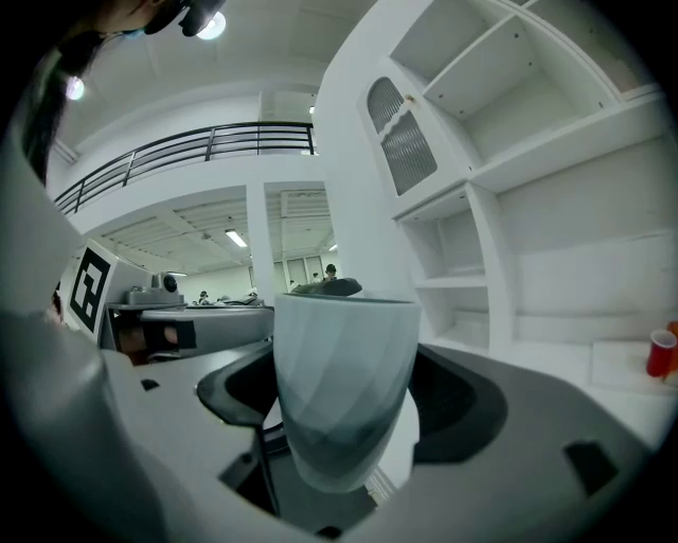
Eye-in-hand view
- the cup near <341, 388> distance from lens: 0.07 m
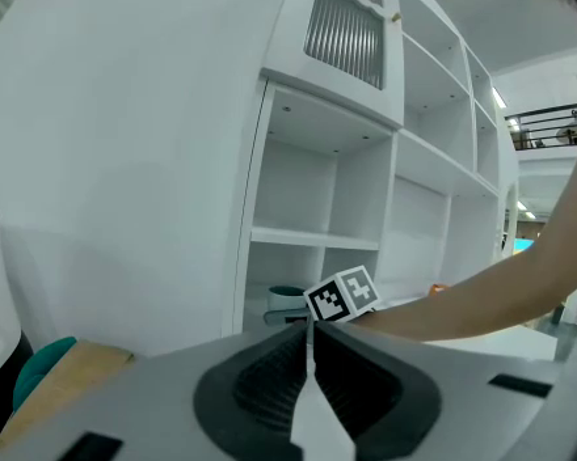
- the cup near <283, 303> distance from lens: 0.35 m
